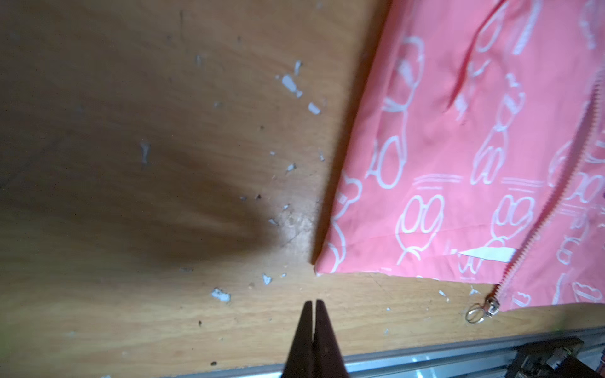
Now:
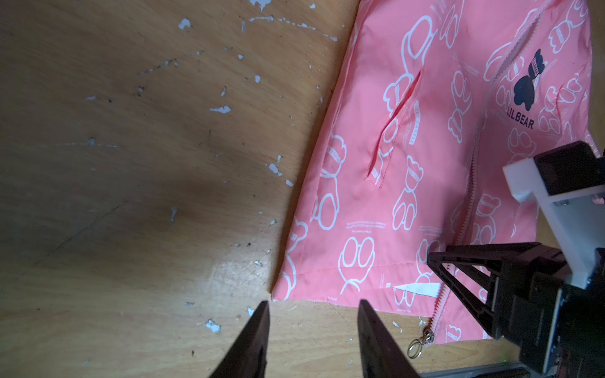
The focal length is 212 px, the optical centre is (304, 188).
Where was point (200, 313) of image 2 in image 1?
[203, 281]
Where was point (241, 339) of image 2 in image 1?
on the gripper
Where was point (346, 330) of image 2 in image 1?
[383, 299]
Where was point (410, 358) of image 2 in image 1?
[454, 326]
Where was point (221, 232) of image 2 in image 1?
[218, 180]
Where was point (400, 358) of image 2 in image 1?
on the gripper
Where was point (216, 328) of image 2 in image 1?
[226, 297]
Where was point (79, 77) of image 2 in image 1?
out of view
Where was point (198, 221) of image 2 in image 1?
[184, 164]
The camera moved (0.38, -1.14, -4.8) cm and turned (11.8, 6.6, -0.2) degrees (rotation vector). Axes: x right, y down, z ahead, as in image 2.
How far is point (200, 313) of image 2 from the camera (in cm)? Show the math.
In image 1: (203, 281)
Lens distortion: small, but non-square pixels can throw off triangulation
Depth ≈ 14.1 cm
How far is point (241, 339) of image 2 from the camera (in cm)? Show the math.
In image 1: it moves with the camera, so can't triangulate
Depth ≈ 7.2 cm
